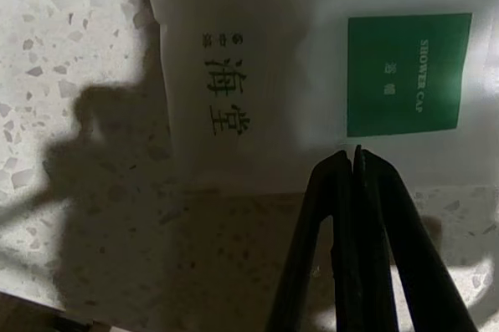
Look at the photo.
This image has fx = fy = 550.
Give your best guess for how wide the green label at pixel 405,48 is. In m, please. 0.029 m
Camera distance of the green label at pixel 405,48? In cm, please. 13.0 cm
